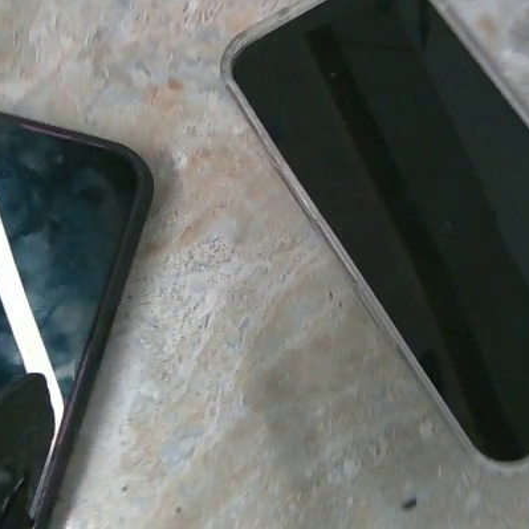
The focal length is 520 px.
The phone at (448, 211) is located 81 millimeters from the end effector's fingertips.
